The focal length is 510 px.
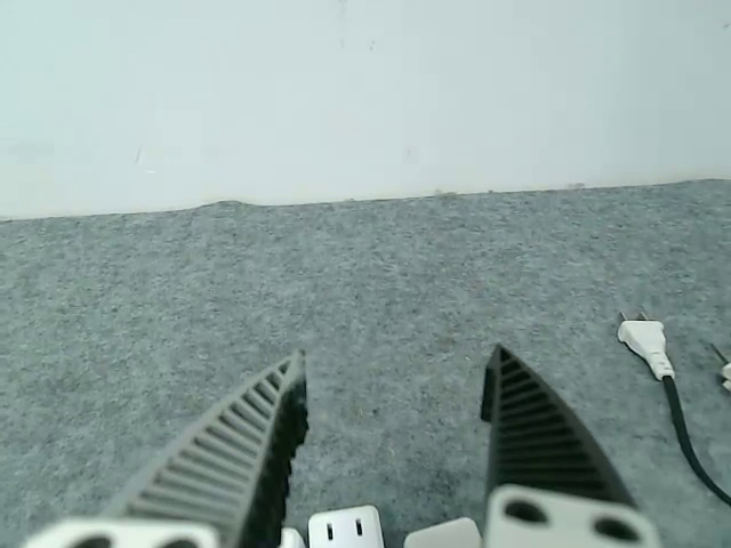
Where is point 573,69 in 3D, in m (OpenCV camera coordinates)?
(0.157, -0.153, 0.385)

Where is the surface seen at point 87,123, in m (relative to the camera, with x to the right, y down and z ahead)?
(-0.202, -0.111, 0.380)

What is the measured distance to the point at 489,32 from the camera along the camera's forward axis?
1.188ft

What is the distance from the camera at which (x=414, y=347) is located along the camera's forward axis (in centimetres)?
30.8

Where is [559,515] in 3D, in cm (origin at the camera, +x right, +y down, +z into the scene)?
(2.8, 3.4, 7.3)

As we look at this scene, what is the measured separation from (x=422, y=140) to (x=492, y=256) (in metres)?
0.110

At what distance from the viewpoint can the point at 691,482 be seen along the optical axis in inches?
9.40

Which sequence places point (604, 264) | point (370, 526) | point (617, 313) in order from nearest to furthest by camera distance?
point (370, 526) → point (617, 313) → point (604, 264)

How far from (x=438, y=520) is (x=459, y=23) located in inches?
12.24

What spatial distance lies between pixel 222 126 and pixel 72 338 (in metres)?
0.182

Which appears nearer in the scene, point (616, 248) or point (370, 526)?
point (370, 526)

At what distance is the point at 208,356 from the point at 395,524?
0.475 feet

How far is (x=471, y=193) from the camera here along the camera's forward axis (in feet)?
1.465

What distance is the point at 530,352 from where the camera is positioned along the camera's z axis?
0.303 metres

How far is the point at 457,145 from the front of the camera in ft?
1.366

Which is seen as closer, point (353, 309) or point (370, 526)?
point (370, 526)

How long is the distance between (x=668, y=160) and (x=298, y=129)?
1.032ft

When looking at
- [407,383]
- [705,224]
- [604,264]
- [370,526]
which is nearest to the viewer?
[370,526]

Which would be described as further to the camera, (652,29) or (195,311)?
(652,29)

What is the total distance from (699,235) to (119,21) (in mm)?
438

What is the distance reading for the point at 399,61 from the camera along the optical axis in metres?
0.369

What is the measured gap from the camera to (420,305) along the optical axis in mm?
337

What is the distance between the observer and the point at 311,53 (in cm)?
36.1
